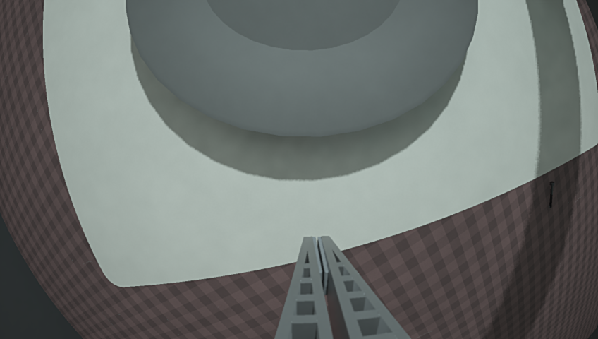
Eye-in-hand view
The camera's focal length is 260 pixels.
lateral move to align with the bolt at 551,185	Right 23.0 cm
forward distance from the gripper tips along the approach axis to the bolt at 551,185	4.5 cm
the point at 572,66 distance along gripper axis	5.1 cm
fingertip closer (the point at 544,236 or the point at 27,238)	The point at 544,236
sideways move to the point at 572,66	Right 27.1 cm
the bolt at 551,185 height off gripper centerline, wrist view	Up 0.9 cm
